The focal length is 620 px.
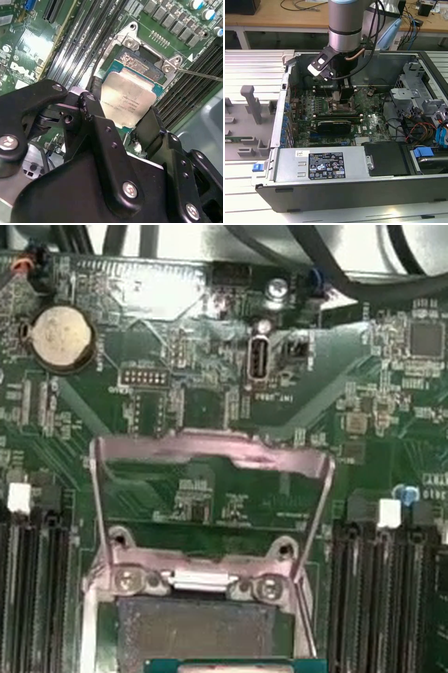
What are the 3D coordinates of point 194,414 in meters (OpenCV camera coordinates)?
(-0.010, -0.012, 0.213)

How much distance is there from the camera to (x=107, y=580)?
0.204 m

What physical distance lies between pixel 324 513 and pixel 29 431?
104mm

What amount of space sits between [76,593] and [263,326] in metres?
0.108

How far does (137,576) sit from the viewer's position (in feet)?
0.660

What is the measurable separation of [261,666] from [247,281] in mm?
129

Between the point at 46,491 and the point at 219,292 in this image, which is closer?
the point at 46,491

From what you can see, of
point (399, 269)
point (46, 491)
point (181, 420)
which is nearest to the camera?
point (46, 491)

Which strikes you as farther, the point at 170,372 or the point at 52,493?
the point at 170,372

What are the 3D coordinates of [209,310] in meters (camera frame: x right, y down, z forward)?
(-0.005, -0.047, 0.217)

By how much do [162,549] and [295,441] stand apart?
58 millimetres

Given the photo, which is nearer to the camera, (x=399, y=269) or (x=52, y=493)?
(x=52, y=493)

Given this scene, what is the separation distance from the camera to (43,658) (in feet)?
0.663

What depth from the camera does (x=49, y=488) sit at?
0.192m

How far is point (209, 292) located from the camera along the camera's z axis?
21.7 cm

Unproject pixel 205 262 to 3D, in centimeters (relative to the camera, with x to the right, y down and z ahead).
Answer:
(-0.7, -6.4, 21.8)

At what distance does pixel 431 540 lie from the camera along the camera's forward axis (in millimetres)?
204

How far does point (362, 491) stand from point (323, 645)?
54 mm

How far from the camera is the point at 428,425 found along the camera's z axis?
0.709 ft

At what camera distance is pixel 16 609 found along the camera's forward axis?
0.203 m

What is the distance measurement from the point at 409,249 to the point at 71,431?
134mm

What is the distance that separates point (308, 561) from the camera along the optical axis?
21.0 cm

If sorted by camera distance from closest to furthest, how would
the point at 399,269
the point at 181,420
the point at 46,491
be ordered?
the point at 46,491 → the point at 181,420 → the point at 399,269
